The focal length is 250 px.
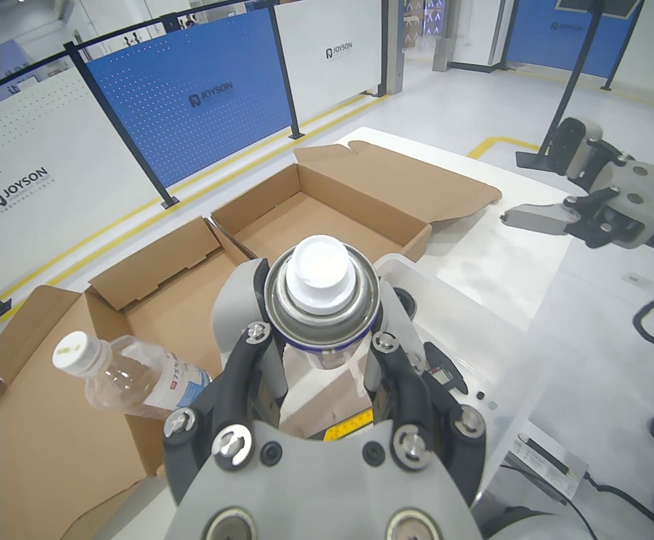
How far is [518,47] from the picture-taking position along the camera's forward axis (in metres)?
2.933

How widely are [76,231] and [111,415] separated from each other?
2.337 metres

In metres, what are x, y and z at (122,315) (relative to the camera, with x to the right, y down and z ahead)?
(-0.338, 0.059, 0.398)

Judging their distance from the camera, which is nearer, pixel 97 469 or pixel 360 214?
pixel 97 469

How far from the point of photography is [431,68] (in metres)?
3.405

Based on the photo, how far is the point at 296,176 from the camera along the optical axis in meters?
0.533

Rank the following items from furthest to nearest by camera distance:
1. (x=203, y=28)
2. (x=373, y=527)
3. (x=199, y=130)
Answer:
(x=199, y=130) > (x=203, y=28) > (x=373, y=527)

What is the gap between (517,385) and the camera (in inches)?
9.54

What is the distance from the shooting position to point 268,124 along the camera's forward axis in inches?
93.18

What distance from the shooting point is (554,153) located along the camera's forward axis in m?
0.245

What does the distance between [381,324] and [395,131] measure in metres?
2.769

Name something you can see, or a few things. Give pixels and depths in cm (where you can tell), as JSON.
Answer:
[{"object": "spray can", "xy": [317, 279], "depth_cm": 8.5}, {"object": "water bottle", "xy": [132, 376]}]

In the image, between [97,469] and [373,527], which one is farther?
[97,469]

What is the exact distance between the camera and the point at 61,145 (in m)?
1.462

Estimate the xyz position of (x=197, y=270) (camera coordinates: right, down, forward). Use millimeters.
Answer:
(-230, -18, 447)

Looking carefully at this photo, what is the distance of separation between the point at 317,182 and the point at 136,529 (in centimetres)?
57.8

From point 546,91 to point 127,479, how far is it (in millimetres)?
4391

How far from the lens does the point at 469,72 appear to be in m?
3.171
